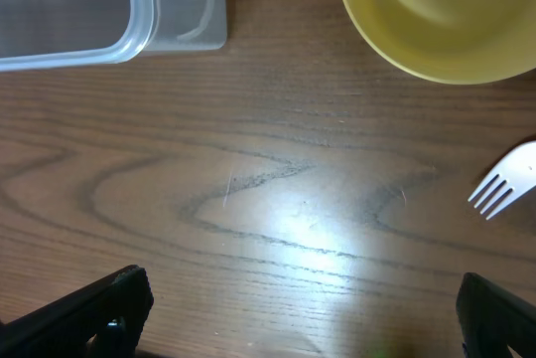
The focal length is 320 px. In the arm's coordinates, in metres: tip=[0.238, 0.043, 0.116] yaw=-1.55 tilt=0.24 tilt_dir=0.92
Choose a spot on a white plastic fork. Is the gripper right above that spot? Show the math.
White plastic fork: pixel (532, 162)
Going straight down, the gripper lands at: (336, 177)
Gap right in the image ≈ 0.114 m
Gap up in the image ≈ 0.018 m
Image right, in the arm's axes = (cos(yaw), sin(yaw)) = (cos(-1.55), sin(-1.55)) = (0.021, -1.000)
Image up, in the arm's axes = (-sin(yaw), cos(yaw)) = (1.000, 0.021)
Move = gap right × image right + gap up × image up = 0.114 × (0.021, -1.000) + 0.018 × (1.000, 0.021) = (0.020, -0.114) m
New position = tip + move = (0.238, 0.043) + (0.020, -0.114) = (0.258, -0.071) m
Distance to move = √(0.020² + (-0.114)²) = 0.116 m
Lined up (within 0.02 m)? 0.116 ≥ 0.02, so no
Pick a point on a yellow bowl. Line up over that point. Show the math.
Yellow bowl: pixel (457, 41)
Going straight down, the gripper lands at: (336, 177)
Gap right in the image ≈ 0.065 m
Gap up in the image ≈ 0.084 m
Image right, in the arm's axes = (cos(yaw), sin(yaw)) = (cos(-1.55), sin(-1.55)) = (0.021, -1.000)
Image up, in the arm's axes = (-sin(yaw), cos(yaw)) = (1.000, 0.021)
Move = gap right × image right + gap up × image up = 0.065 × (0.021, -1.000) + 0.084 × (1.000, 0.021) = (0.085, -0.063) m
New position = tip + move = (0.238, 0.043) + (0.085, -0.063) = (0.323, -0.020) m
Distance to move = √(0.085² + (-0.063)²) = 0.106 m
Lined up to begin with (within 0.02 m)? 0.106 ≥ 0.02, so no
